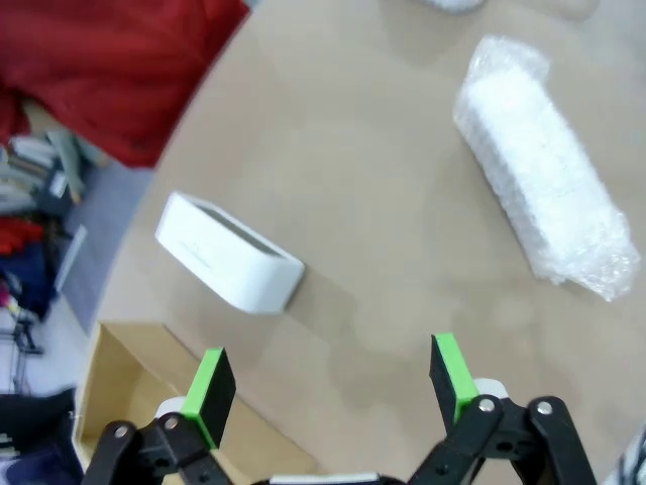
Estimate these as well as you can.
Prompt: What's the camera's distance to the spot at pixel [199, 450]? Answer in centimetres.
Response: Depth: 8 cm.

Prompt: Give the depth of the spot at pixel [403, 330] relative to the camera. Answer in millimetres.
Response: Around 289 mm.

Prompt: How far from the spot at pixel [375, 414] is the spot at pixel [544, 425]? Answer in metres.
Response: It's about 0.23 m.

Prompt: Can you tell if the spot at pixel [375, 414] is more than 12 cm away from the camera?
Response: Yes

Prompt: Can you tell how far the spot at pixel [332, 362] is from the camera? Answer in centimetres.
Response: I'd estimate 31 cm.

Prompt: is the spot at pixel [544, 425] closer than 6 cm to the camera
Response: No

